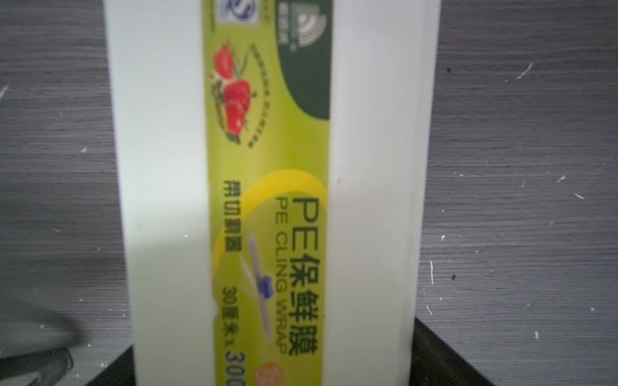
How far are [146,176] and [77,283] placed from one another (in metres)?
0.17

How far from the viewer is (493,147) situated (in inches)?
5.98

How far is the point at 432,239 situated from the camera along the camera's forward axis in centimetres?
15.8

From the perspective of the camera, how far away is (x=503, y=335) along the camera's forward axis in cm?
16.7

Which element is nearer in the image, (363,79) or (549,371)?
(363,79)

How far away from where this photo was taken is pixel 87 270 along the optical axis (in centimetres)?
15.2

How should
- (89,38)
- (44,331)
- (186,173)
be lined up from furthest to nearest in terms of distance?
(44,331)
(89,38)
(186,173)

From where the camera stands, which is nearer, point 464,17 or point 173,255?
point 173,255

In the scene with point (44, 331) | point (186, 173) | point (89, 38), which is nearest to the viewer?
point (186, 173)

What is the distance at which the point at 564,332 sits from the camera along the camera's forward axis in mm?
168

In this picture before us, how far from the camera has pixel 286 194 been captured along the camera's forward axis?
6.0 cm

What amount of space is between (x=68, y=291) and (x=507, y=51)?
1.094ft

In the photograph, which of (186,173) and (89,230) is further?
(89,230)

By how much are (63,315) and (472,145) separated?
0.31m

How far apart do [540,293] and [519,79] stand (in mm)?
139

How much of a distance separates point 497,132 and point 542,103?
31mm

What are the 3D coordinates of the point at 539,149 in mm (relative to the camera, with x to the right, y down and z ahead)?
(151, -27, 153)

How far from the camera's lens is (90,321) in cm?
15.6

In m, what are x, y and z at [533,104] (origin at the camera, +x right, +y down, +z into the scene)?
(0.144, -0.053, 0.150)

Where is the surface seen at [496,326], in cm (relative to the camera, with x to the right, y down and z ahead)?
(13.6, 9.0, 16.6)

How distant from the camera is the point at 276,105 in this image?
0.187 ft

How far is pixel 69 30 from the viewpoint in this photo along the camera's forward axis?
13.5 cm

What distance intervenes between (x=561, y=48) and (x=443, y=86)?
74 mm
